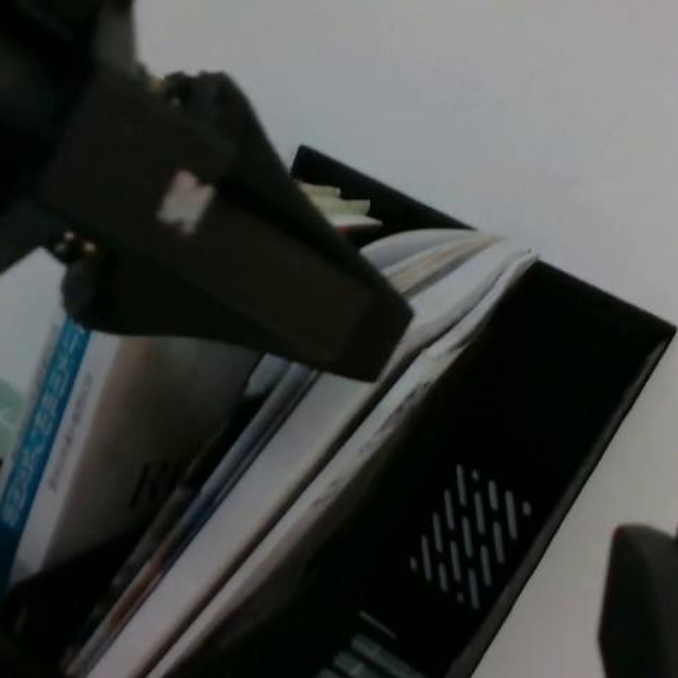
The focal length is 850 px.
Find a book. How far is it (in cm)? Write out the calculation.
Pixel: (338, 403)
Edge pixels: (275, 435), (316, 472)
Size in the image = √((316 - 275)² + (472 - 435)²) = 55 px
Real size ≈ 1.8 cm
Distance from the camera = focal length × real size / size in the image = 850 × 1.8 / 55 = 27.8 cm
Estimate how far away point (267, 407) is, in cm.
28.6
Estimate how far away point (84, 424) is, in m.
0.361
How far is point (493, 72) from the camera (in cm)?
46.7
